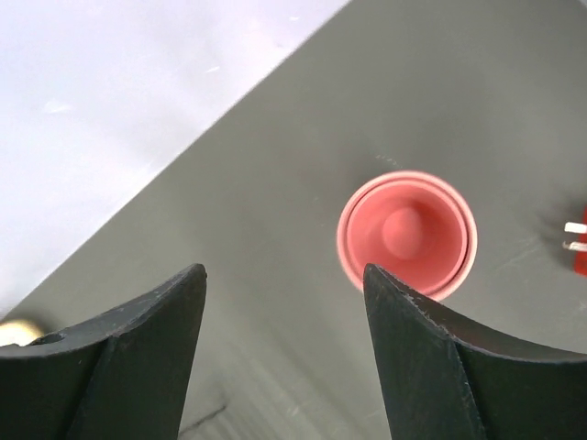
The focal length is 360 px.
What's the depth of the spot at <5, 193> in this frame? Answer: 33.7 centimeters
Is the spot at <342, 237> farther from the camera than the spot at <274, 94>, or is it the other way around? Answer: the spot at <274, 94>
Is the spot at <94, 403> located more distant from the camera compared to the spot at <443, 84>? Answer: no
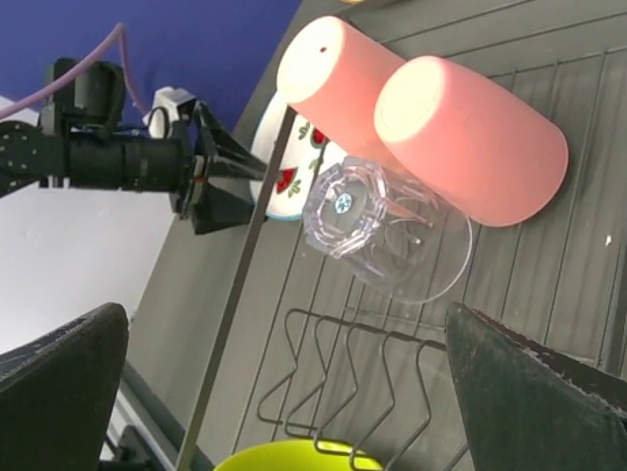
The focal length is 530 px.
What's the depth of the spot at <405, 315> in this frame? Answer: 40.8 centimeters
Is the spot at <422, 240> farther from the camera than the spot at <216, 101>, or is it the other way around? Answer: the spot at <216, 101>
Is the spot at <378, 332> located more distant from the camera compared to the spot at <313, 105>? Answer: yes
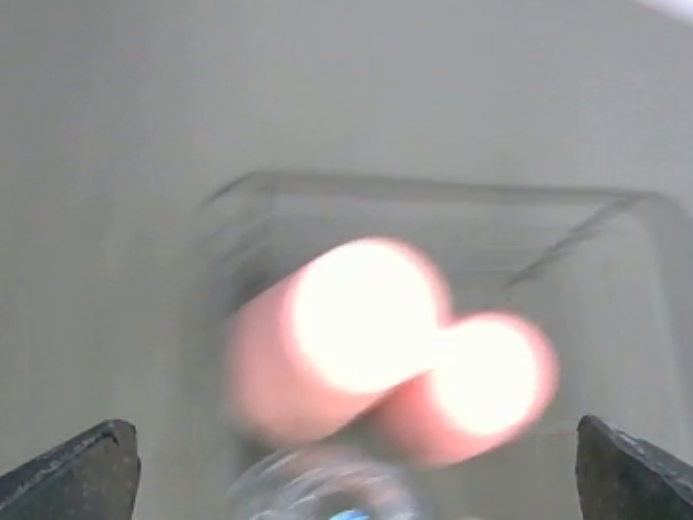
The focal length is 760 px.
What's the depth of the spot at <339, 39> in this frame? Answer: 53.9 centimeters
Is the spot at <12, 360> farther from the camera than the spot at <653, 292>, or is it the other way around? Answer: the spot at <653, 292>
Is the spot at <88, 78> located more distant from the camera compared to the spot at <91, 395>? Answer: yes
